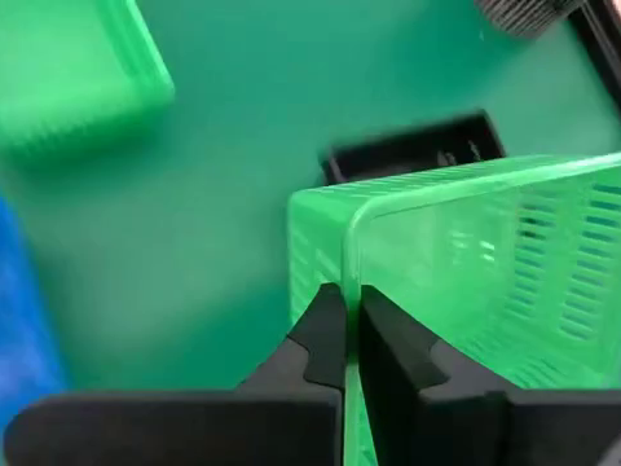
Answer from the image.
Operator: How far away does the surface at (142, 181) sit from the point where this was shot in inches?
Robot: approx. 11.7 in
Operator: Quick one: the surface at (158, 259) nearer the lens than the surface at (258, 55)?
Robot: yes
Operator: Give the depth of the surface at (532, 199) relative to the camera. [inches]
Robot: approx. 7.7 in
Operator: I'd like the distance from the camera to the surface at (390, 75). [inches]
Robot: approx. 15.9 in
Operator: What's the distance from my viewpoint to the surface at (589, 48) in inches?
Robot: approx. 21.1 in
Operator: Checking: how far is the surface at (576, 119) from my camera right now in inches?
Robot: approx. 19.5 in
